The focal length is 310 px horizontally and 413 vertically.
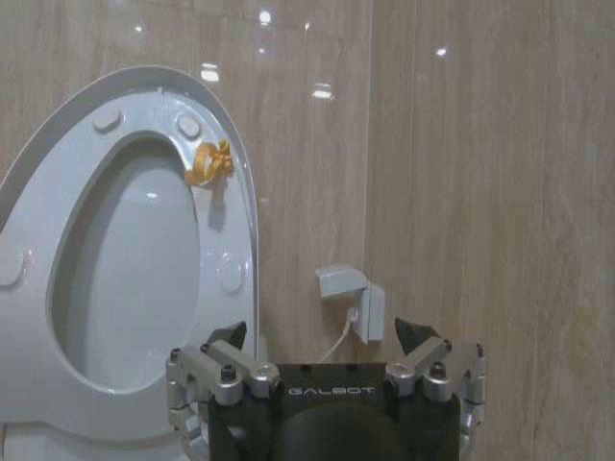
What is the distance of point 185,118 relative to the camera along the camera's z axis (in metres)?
0.522

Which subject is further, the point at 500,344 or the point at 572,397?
the point at 500,344

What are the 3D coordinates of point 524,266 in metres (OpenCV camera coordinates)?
(0.260, 0.029, 0.379)

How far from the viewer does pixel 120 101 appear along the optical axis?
20.14 inches

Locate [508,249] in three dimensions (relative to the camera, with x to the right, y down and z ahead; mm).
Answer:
(257, 14, 404)

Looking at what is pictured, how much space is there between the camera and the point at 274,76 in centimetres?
82.4

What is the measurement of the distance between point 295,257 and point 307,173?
0.169m

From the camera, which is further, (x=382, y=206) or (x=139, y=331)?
(x=382, y=206)

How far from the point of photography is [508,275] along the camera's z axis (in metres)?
0.401

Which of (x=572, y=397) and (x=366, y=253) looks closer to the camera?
(x=572, y=397)

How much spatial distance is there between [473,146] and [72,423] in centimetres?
65.0

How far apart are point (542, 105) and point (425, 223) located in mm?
275

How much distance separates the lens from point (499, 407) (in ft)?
1.324

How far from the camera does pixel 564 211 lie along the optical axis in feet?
1.087

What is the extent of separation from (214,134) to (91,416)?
35.6 centimetres

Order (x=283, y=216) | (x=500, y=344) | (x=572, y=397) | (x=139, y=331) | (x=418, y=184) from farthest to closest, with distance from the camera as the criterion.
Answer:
(x=283, y=216) > (x=418, y=184) > (x=139, y=331) > (x=500, y=344) > (x=572, y=397)

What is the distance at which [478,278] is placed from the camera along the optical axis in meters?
0.459

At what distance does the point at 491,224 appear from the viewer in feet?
1.439

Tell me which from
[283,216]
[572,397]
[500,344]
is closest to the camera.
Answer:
[572,397]

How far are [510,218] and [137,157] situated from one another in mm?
567

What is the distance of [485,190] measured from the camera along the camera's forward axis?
454 mm

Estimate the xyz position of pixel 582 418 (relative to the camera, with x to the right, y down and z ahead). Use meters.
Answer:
(0.263, 0.133, 0.301)

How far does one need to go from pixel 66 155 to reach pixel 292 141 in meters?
0.483
